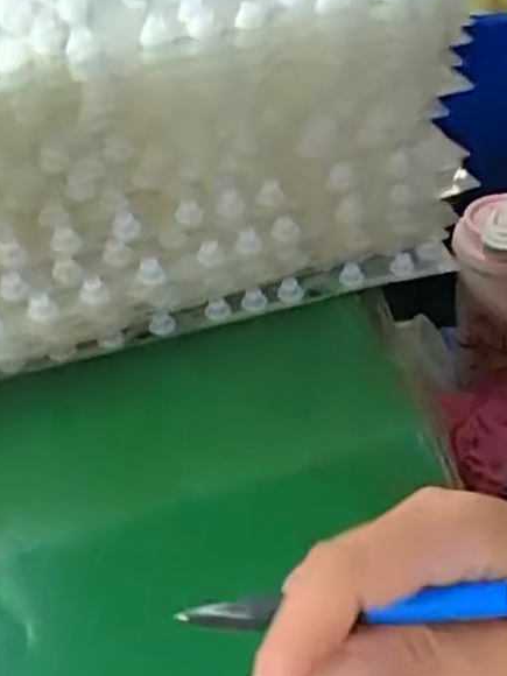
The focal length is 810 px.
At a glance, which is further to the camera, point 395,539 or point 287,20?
point 287,20

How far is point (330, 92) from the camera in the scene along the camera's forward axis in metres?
0.38

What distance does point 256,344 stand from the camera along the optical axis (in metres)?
0.45

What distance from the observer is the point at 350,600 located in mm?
181

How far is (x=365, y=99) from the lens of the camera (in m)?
0.38

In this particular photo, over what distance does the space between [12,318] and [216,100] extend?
128 millimetres

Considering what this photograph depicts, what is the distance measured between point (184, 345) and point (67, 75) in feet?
0.47

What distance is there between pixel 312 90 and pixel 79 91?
0.10 meters

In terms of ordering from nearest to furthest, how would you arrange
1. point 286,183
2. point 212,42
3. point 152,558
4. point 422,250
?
point 212,42 < point 286,183 < point 422,250 < point 152,558

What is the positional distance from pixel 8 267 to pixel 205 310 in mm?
95

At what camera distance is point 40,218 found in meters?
0.37

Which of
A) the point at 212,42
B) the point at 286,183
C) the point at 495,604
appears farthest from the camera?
the point at 286,183

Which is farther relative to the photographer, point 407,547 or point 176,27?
point 176,27

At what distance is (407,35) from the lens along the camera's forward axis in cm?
37.1

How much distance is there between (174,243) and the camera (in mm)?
391

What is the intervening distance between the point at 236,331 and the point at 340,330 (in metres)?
0.06

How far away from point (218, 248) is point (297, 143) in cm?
5.9

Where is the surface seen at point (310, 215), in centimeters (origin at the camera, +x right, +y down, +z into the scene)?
(2.9, -5.9, 41.2)

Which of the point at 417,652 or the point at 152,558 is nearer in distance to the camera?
the point at 417,652

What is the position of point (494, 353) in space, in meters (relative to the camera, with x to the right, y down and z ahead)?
(0.211, 0.013, 0.699)

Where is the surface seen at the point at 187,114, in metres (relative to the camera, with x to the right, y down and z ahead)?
(-0.026, -0.092, 0.366)

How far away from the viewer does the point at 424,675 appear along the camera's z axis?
0.19m

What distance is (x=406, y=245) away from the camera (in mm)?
448
